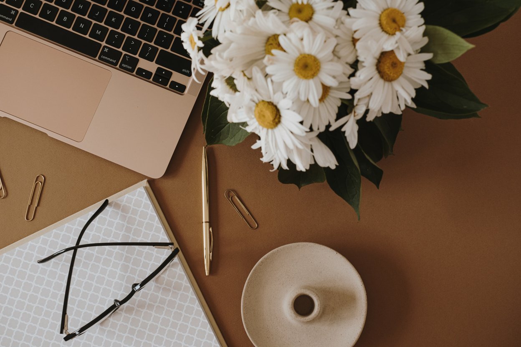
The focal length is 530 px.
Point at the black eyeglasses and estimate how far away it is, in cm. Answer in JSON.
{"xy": [116, 302], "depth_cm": 53.7}
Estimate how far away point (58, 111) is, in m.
0.563
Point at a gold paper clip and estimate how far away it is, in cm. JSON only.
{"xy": [36, 199], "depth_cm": 56.8}
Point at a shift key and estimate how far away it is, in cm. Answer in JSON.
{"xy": [174, 63], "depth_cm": 55.3}
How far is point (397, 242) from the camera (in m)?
0.553
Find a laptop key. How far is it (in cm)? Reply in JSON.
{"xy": [58, 35], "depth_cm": 56.5}
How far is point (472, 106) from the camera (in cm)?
38.8
